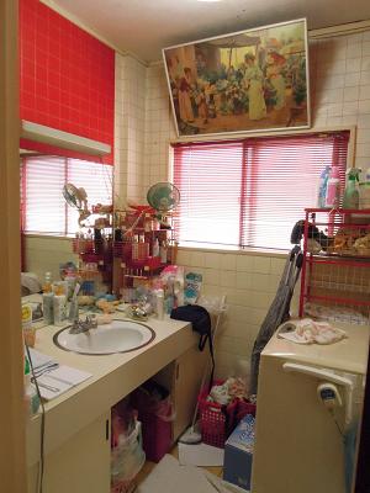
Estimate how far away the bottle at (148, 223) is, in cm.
229.1
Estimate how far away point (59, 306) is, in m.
1.850
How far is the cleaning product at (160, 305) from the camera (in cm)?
204.4
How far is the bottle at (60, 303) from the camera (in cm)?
188.6
